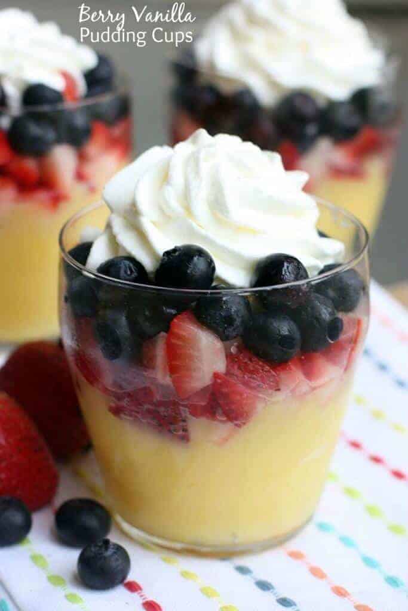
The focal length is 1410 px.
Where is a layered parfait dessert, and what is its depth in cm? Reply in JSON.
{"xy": [212, 343], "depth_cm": 34.8}
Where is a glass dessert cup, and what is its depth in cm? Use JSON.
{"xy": [192, 433], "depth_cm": 36.4}
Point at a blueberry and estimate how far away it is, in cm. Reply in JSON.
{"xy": [186, 268], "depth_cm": 35.0}
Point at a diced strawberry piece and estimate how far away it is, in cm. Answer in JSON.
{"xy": [193, 354], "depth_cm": 34.8}
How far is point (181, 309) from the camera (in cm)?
34.9
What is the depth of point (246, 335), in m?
0.35
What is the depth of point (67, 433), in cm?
42.3
